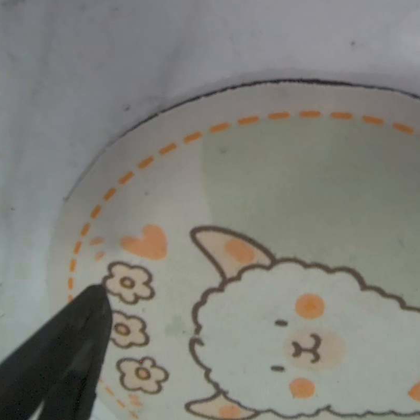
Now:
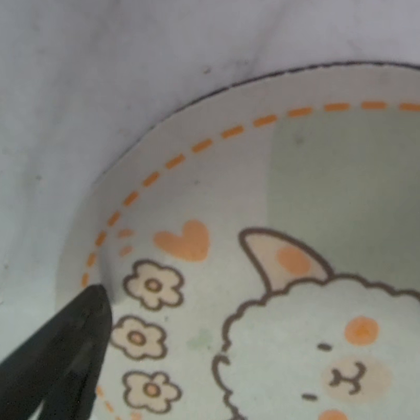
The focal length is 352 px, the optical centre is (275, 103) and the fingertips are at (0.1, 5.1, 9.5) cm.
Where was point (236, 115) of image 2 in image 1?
[168, 135]
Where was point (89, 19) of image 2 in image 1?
[27, 80]
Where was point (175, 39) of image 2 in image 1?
[97, 87]
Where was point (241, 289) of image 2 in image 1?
[201, 279]
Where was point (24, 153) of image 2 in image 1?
out of view
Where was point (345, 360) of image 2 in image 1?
[301, 333]
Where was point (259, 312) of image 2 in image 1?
[219, 298]
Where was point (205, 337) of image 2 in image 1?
[179, 323]
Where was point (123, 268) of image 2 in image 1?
[100, 270]
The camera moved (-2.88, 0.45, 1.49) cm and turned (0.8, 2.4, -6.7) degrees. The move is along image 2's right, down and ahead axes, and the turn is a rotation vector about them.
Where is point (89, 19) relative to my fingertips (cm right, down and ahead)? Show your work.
Match in image 1: (27, 80)
Lens distortion: small
With the camera's turn undone = (27, 80) rotated by (-0.8, -2.4, 6.7) degrees = (9, 54)
Disparity in x = 9 - 89 = -80 px
Pixels from centre = 9 - 275 = -266 px
Depth = (focal length * move right - pixels from centre * move ahead) / disparity = (352 * (-2.88) - (-266) * 1.49) / (-80) = (-1013.76 - (-396.34)) / (-80) = -617.42 / (-80) = 7.7 cm
Right of the camera = (x - centre x) * depth / focal length = (89 - 275) * 7.7 / 352 = -4.1 cm
Down from the camera = (y - centre y) * depth / focal length = (19 - 103) * 7.7 / 352 = -1.8 cm
From the fingertips = (right, down, depth) - fingertips = (-4.1, -1.8, 7.7) - (0.1, 5.1, 9.5) = (-4.2, -6.9, -1.8) cm
Would closing now pinch that exact spot? no
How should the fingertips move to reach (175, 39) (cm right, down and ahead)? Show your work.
Match in image 1: (97, 87)
Lens distortion: small
With the camera's turn undone = (97, 87) rotated by (-0.8, -2.4, 6.7) degrees = (81, 70)
Disparity in x = 81 - 175 = -94 px
Pixels from centre = 81 - 275 = -194 px
Depth = (focal length * move right - pixels from centre * move ahead) / disparity = (352 * (-2.88) - (-194) * 1.49) / (-94) = (-1013.76 - (-289.06)) / (-94) = -724.7 / (-94) = 7.7 cm
Right of the camera = (x - centre x) * depth / focal length = (175 - 275) * 7.7 / 352 = -2.2 cm
Down from the camera = (y - centre y) * depth / focal length = (39 - 103) * 7.7 / 352 = -1.4 cm
From the fingertips = (right, down, depth) - fingertips = (-2.2, -1.4, 7.7) - (0.1, 5.1, 9.5) = (-2.3, -6.5, -1.8) cm
Would closing now pinch that exact spot? no
